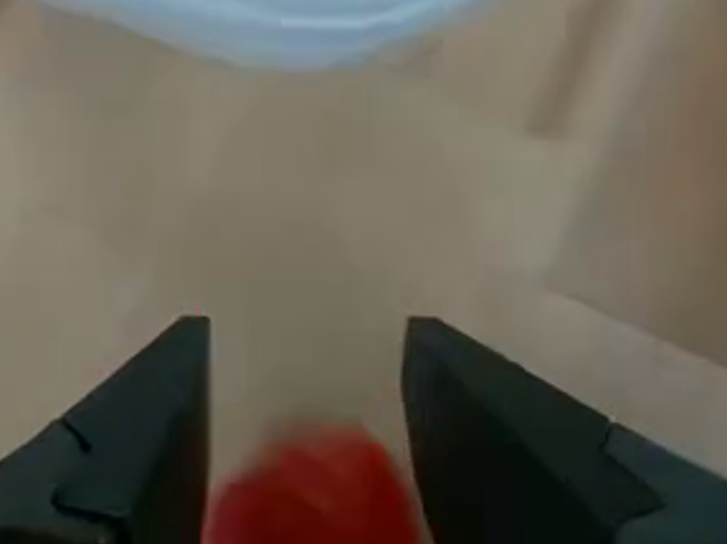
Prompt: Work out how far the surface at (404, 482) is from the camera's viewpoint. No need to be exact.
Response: about 12 cm

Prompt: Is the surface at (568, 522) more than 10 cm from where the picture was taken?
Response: nope

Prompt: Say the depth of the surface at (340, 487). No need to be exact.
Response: about 11 cm

